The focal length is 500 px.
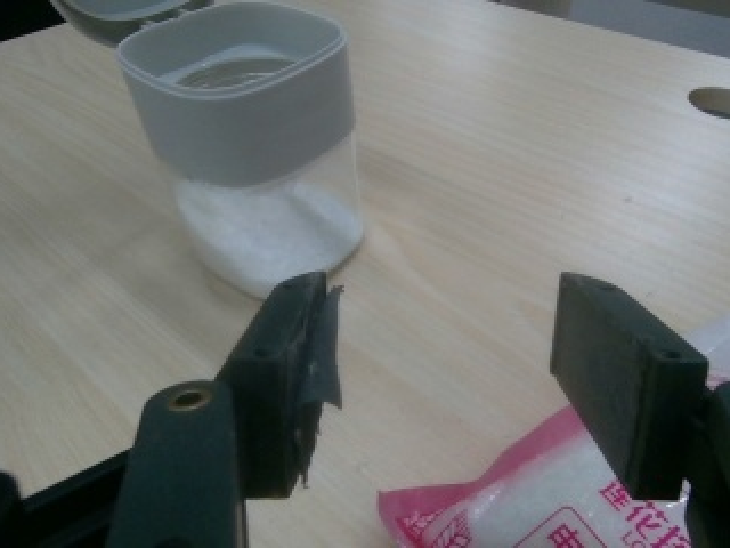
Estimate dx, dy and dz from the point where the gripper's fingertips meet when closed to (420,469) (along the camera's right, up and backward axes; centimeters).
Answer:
(0.4, -6.1, -6.4)

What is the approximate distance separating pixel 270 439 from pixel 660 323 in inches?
2.47

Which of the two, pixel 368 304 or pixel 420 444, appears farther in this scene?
pixel 368 304

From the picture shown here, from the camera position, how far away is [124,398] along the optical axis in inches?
8.01

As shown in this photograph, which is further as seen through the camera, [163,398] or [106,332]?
[106,332]

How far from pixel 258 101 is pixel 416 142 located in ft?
0.576

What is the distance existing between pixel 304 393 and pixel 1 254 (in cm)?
25.9

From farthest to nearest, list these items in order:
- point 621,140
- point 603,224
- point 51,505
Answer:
point 621,140 → point 603,224 → point 51,505

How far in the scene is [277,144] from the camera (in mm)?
174

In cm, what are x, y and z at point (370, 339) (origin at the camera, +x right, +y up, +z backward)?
(0.3, -2.8, -21.5)

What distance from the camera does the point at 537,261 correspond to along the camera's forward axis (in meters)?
0.241

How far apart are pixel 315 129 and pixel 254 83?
2.9cm

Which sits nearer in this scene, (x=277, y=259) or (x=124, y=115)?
(x=277, y=259)

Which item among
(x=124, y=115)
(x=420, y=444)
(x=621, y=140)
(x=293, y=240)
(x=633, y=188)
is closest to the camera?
(x=420, y=444)

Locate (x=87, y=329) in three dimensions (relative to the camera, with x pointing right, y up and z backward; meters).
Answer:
(-0.124, -0.025, -0.228)

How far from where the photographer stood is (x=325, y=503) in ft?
0.559

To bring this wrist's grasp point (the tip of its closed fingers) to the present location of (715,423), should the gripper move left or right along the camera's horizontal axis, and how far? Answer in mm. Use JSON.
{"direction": "right", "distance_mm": 30}

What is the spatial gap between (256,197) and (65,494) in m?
0.137

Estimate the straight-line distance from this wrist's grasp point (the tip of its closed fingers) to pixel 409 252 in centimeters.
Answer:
14.0

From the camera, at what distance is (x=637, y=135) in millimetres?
315

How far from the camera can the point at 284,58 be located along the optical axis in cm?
21.8

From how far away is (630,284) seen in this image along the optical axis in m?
0.227

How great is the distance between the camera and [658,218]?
0.259 m

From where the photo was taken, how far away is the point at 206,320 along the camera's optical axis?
8.97 inches

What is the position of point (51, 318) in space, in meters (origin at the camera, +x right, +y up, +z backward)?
(-0.143, -0.020, -0.234)

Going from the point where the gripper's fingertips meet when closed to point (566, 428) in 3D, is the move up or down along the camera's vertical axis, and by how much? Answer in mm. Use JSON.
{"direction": "down", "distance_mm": 40}

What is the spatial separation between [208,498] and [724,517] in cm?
6.3
